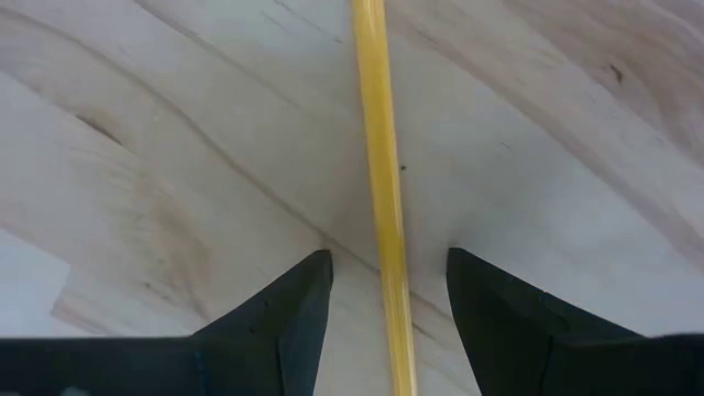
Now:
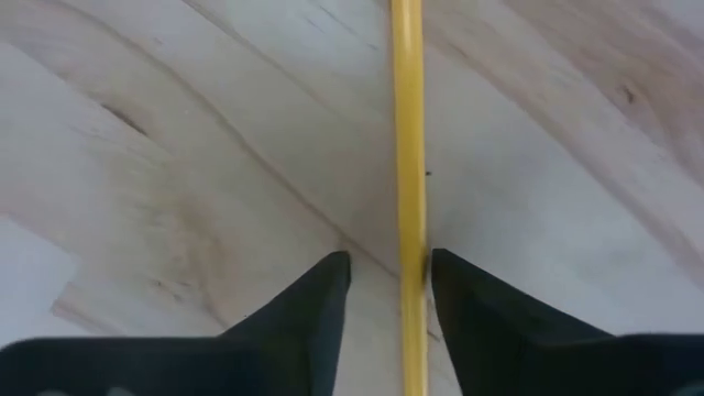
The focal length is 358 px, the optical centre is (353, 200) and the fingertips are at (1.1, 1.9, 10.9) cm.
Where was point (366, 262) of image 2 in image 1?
[348, 260]
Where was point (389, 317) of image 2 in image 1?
[373, 310]
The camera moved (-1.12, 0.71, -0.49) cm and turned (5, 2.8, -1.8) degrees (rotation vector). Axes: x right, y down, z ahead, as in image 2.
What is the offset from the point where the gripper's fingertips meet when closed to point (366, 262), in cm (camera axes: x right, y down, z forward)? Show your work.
Match in image 1: (348, 260)
Lens distortion: small
With the camera's turn undone = (348, 260) rotated by (-5, -2.8, 1.8) degrees = (328, 292)
Shift in x = 328 − 366 = -38 px
Pixels from centre = 328 − 353 = -25 px
Depth = (focal length × move right − pixels from centre × move ahead) / shift = (358 × (-1.12) − (-25) × (-0.49)) / (-38) = (-400.96 − 12.25) / (-38) = -413.21 / (-38) = 10.9 cm
Right of the camera = (x − centre x) × depth / focal length = (366 − 353) × 10.9 / 358 = 0.4 cm
Down from the camera = (y − centre y) × depth / focal length = (262 − 200) × 10.9 / 358 = 1.9 cm
Offset = (right, down, depth) − fingertips = (0.4, 1.9, 10.9) − (1.1, 1.9, 10.9) = (-0.7, 0.0, 0.0) cm
If I closed now, would that point be between the fingertips? yes
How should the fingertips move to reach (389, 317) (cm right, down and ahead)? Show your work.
Match in image 1: (373, 310)
Lens distortion: small
With the camera's turn undone = (373, 310) rotated by (-5, -2.8, 1.8) degrees = (352, 345)
Shift in x = 352 − 389 = -37 px
Pixels from centre = 352 − 353 = -1 px
Depth = (focal length × move right − pixels from centre × move ahead) / shift = (358 × (-1.12) − (-1) × (-0.49)) / (-37) = (-400.96 − 0.49) / (-37) = -401.45 / (-37) = 10.8 cm
Right of the camera = (x − centre x) × depth / focal length = (389 − 353) × 10.8 / 358 = 1.1 cm
Down from the camera = (y − centre y) × depth / focal length = (317 − 200) × 10.8 / 358 = 3.5 cm
Offset = (right, down, depth) − fingertips = (1.1, 3.5, 10.8) − (1.1, 1.9, 10.9) = (0.0, 1.6, -0.1) cm
If I closed now, would that point be between the fingertips? maybe
